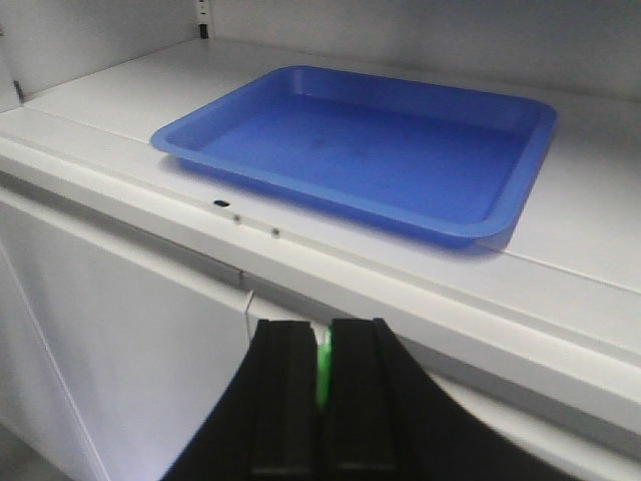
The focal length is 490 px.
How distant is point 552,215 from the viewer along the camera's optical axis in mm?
396

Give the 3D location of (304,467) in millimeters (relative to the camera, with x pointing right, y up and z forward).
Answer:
(-2, -34, 70)

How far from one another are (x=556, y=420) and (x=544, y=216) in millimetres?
161

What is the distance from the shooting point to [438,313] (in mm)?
316

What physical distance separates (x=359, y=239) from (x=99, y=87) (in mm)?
491

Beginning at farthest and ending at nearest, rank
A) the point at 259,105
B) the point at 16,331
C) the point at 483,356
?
the point at 16,331
the point at 259,105
the point at 483,356

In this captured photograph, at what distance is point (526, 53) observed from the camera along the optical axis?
62.6 centimetres

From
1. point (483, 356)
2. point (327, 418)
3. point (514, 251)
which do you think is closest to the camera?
point (327, 418)

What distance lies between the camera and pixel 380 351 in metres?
0.100

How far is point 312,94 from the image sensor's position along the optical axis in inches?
24.28

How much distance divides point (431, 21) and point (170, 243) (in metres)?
0.464

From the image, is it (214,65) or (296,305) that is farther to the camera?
(214,65)

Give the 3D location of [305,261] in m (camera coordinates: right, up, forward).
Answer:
(-0.011, -0.027, 0.363)

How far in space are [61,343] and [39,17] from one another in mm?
436

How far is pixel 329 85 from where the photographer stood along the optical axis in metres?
0.606

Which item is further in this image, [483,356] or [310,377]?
[483,356]

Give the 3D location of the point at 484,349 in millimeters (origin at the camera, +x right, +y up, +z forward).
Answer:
(98, -75, 299)

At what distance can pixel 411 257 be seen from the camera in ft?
1.157

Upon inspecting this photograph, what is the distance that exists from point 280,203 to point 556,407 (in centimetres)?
24.2

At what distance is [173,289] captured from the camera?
468 millimetres

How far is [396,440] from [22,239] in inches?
25.25

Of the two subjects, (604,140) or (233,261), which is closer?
(233,261)

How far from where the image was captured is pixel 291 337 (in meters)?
0.105
